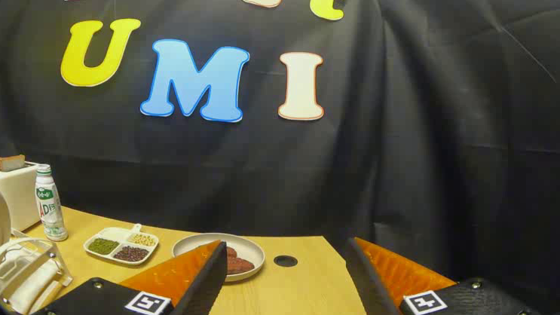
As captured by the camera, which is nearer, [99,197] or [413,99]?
[99,197]

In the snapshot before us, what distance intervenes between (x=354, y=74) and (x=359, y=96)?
0.371 feet

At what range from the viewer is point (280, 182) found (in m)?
0.874

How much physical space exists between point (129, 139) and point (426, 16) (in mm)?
1249

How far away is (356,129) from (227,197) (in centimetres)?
56.7

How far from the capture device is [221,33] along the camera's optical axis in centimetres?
80.0

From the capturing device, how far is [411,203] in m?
0.754

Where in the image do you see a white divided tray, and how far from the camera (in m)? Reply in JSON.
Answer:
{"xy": [121, 245], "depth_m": 0.428}

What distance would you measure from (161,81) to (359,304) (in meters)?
0.887

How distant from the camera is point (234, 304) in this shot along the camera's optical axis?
0.322 m

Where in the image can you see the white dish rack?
(25, 276)

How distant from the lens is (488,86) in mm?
518

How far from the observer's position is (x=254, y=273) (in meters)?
0.418

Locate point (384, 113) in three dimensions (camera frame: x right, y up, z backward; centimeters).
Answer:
(42.6, 20.4, -92.8)

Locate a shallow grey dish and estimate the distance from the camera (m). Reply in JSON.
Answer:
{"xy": [189, 243], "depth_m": 0.508}

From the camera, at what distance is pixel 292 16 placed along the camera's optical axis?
2.919ft

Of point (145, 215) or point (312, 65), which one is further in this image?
point (312, 65)

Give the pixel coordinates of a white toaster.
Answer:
(15,191)

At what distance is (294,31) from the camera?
89.3 cm

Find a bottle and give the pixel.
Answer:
(50, 203)

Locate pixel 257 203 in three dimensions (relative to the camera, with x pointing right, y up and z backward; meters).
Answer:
(-0.081, -0.188, -0.858)
